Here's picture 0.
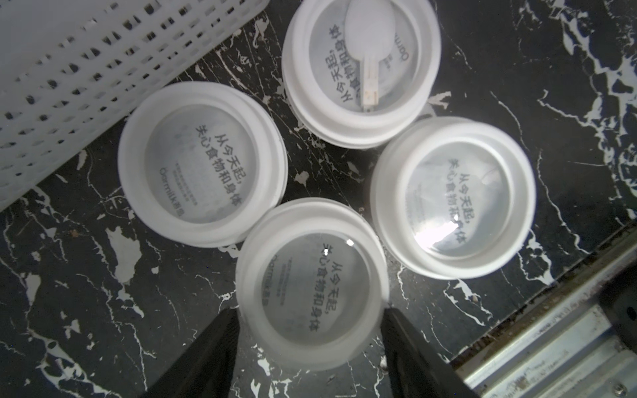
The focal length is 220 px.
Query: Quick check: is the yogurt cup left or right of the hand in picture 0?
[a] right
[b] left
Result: b
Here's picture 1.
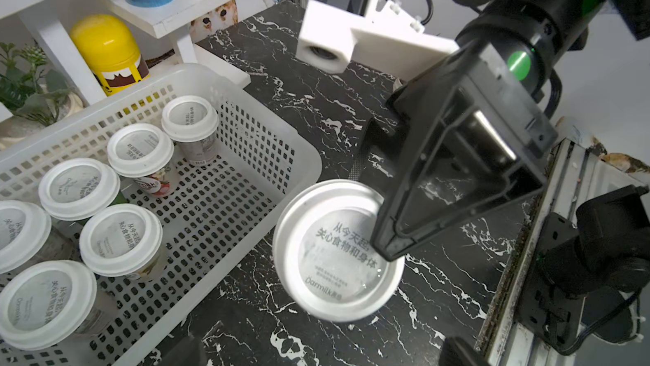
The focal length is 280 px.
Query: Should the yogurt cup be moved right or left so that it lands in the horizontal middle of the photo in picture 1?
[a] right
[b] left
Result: a
